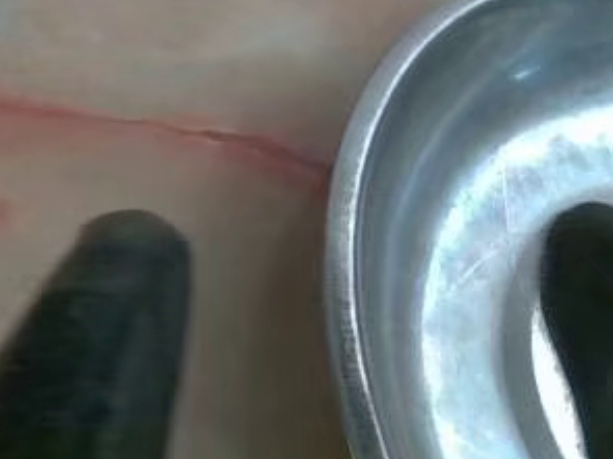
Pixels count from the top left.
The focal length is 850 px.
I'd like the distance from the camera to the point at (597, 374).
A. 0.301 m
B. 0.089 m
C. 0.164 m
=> B
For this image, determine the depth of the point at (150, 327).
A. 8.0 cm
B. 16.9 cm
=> A
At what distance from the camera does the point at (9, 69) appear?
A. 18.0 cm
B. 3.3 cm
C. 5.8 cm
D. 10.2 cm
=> A
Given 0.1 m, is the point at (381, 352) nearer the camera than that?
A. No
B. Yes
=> A
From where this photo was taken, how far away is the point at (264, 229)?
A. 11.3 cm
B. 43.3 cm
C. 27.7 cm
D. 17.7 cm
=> D
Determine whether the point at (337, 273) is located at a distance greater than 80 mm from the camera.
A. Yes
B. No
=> A
